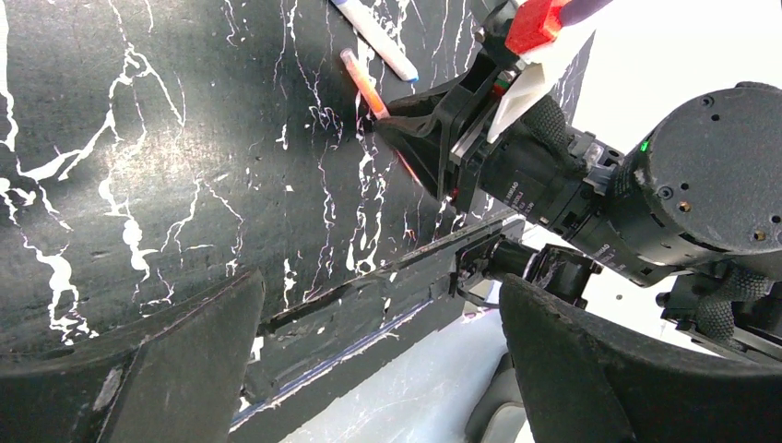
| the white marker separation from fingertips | 0.196 metres |
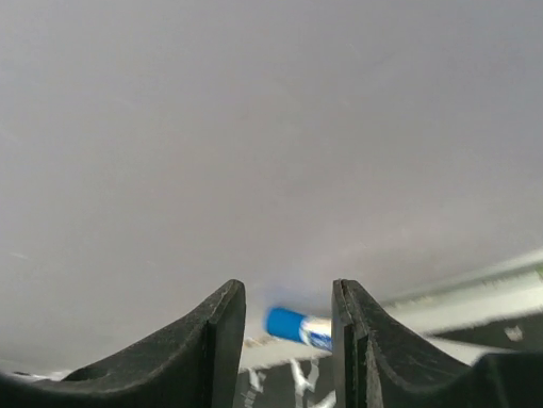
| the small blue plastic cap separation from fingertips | 0.096 metres |
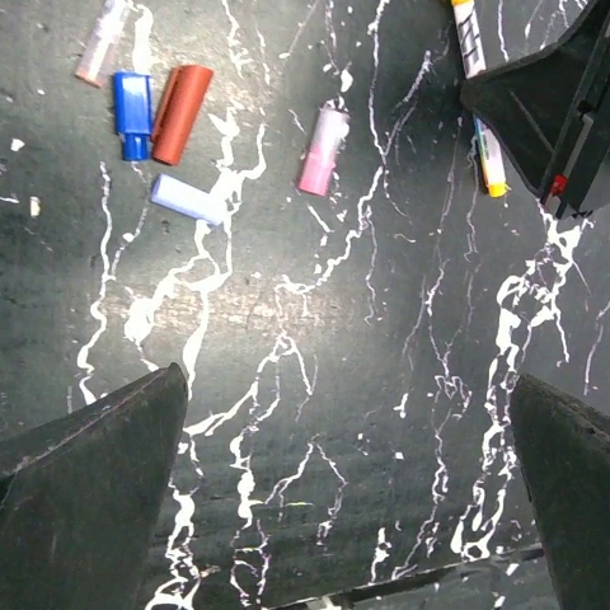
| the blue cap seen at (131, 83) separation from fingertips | 0.149 metres |
